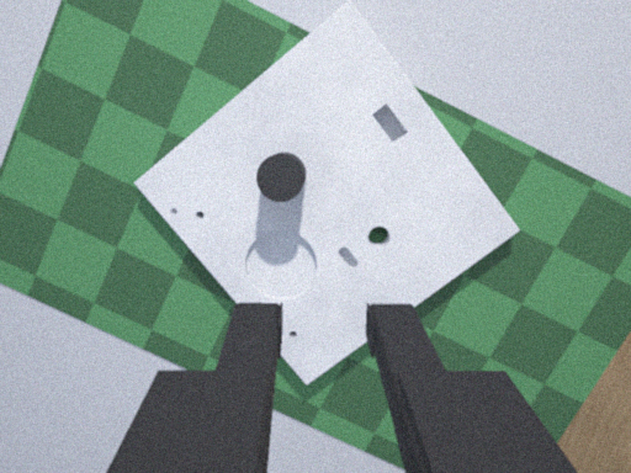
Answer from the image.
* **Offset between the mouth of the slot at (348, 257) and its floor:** 7 mm
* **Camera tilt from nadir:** 12 deg
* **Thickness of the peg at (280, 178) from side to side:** 29 mm
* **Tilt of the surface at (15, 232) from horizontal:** 0 deg
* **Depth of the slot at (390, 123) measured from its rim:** 13 mm
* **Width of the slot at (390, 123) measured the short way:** 12 mm
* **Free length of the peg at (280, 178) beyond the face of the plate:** 29 mm
